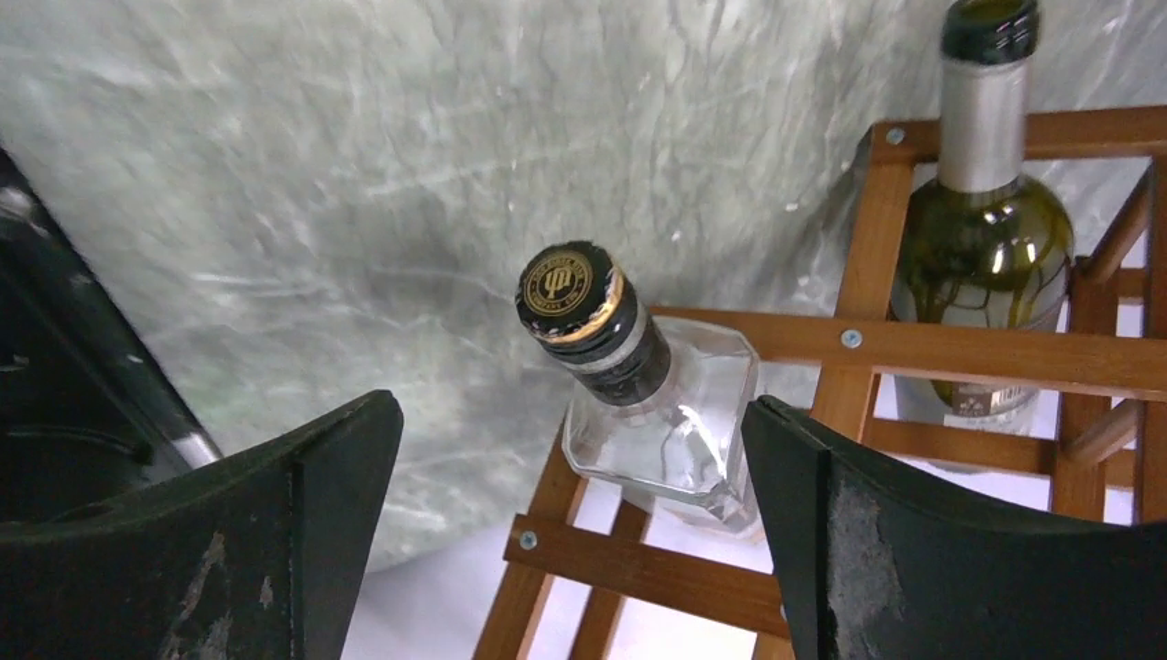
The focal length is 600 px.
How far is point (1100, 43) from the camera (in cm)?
30.9
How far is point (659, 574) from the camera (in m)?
0.222
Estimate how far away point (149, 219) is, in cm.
16.9
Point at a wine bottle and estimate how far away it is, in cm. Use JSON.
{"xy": [662, 370], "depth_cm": 18.1}
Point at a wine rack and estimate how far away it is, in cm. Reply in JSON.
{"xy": [1096, 365], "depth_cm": 20.2}
